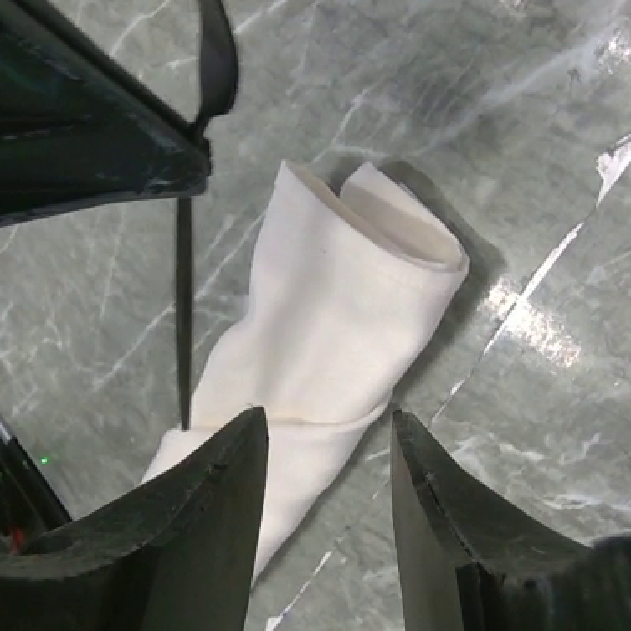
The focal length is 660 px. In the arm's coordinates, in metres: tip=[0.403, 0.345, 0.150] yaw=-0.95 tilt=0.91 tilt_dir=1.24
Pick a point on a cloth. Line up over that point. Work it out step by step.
Cloth: at (357, 270)
Going straight down, the gripper lands at: (544, 347)
Error right in the image: about -0.069 m
Error up in the image: about 0.029 m
Image right, in the arm's axes = (cos(yaw), sin(yaw)) = (cos(-0.95), sin(-0.95)) = (0.582, -0.813)
Image up, in the arm's axes = (-sin(yaw), cos(yaw)) = (0.813, 0.582)
Move = error right * image right + error up * image up = -0.069 * (0.582, -0.813) + 0.029 * (0.813, 0.582) = (-0.017, 0.073) m
New position = tip + move = (0.403, 0.345) + (-0.017, 0.073) = (0.386, 0.418) m
Length of the move = sqrt((-0.017)^2 + 0.073^2) = 0.075 m
Lined up already (within 0.02 m)? 0.075 >= 0.02, so no
